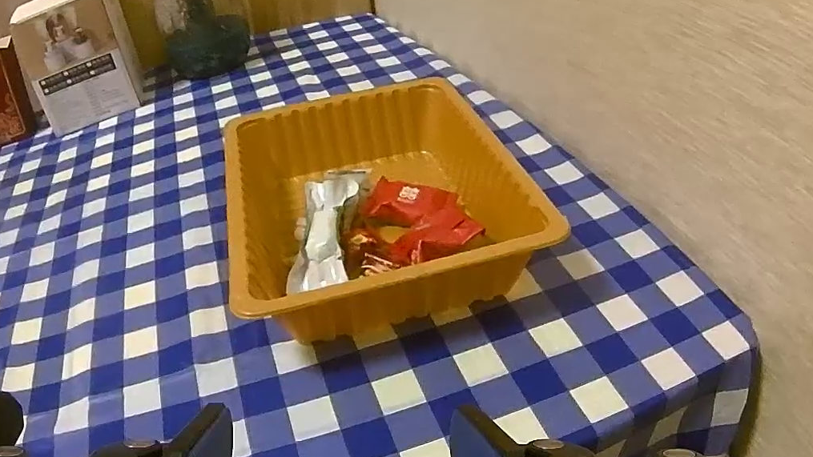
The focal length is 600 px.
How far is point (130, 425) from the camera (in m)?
0.370
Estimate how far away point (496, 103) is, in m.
0.615
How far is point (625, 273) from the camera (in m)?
0.402
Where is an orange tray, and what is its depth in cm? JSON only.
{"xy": [416, 130], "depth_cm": 55.8}
